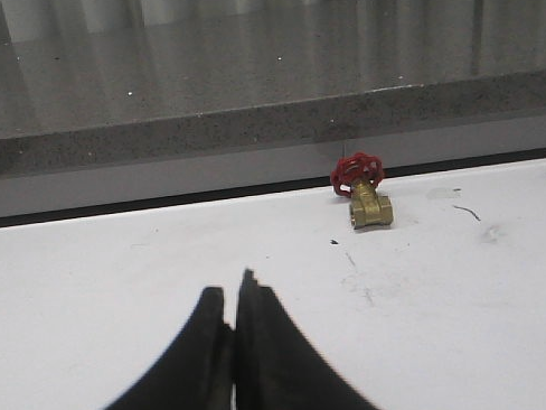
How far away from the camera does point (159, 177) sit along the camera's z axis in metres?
0.57

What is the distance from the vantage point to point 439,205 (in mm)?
521

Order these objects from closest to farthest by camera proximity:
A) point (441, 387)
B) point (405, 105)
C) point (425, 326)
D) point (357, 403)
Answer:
point (357, 403) → point (441, 387) → point (425, 326) → point (405, 105)

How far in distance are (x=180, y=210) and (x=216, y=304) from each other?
45.9 cm

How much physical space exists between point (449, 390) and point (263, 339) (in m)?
0.27

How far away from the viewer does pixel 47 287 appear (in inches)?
18.03

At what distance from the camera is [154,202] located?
0.58 metres

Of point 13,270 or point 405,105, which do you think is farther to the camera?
point 405,105

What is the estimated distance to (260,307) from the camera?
0.11 metres

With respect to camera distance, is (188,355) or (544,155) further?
(544,155)

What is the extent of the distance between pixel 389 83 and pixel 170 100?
231 millimetres

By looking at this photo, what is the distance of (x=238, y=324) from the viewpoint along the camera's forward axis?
12.2cm

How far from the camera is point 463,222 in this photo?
19.31 inches

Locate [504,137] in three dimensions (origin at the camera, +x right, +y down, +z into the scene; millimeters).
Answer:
(236, -70, 581)

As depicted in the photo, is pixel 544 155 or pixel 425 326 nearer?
pixel 425 326

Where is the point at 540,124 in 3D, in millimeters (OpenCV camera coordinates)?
(271, -81, 578)

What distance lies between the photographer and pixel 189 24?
3.496ft

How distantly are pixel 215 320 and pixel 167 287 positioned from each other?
0.35 metres

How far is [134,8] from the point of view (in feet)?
3.64

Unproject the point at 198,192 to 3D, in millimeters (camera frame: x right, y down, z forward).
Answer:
(-80, -14, 584)

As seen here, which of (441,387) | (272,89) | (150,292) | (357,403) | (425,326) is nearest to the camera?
(357,403)

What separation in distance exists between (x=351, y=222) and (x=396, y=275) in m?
0.09
